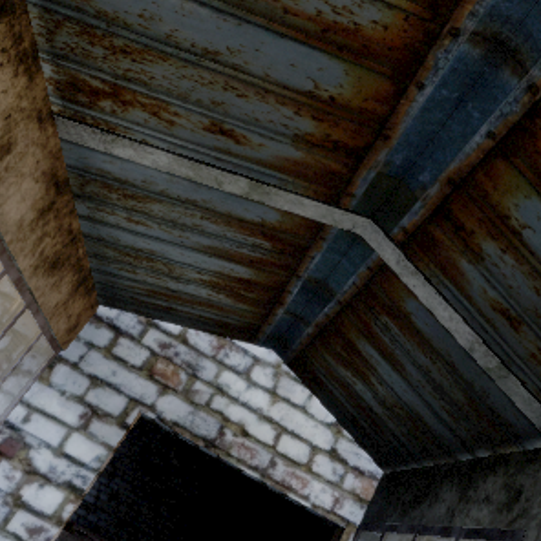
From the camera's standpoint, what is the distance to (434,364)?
3.95m

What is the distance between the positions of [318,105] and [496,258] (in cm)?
115

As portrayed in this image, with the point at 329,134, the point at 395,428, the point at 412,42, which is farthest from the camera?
the point at 395,428

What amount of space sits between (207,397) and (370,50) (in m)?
4.43

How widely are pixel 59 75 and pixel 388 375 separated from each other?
3046 millimetres

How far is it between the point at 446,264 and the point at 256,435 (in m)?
3.52

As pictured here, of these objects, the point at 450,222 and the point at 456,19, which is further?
the point at 450,222

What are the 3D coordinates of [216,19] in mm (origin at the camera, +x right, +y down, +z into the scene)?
(-187, -990, 2478)

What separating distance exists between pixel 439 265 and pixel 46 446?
421cm

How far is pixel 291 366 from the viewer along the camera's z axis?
627 cm

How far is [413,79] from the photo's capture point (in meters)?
2.46

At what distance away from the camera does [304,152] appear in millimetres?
3105

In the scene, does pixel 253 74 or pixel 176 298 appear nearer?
pixel 253 74

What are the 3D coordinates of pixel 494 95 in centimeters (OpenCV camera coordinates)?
(93, -71, 234)

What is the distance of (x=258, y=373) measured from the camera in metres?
6.28

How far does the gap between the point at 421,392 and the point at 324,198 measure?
1827 millimetres

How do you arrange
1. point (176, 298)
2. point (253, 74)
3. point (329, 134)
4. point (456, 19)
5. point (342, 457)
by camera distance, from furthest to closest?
1. point (342, 457)
2. point (176, 298)
3. point (329, 134)
4. point (253, 74)
5. point (456, 19)

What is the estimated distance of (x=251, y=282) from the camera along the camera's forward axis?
483 centimetres

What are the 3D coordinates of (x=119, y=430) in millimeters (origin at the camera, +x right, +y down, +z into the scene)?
(-1403, 1566, 5843)

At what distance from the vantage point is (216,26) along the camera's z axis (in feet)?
8.24

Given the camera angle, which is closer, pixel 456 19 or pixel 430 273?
pixel 456 19

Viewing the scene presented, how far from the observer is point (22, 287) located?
437 cm

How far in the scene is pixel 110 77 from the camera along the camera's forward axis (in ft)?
9.78
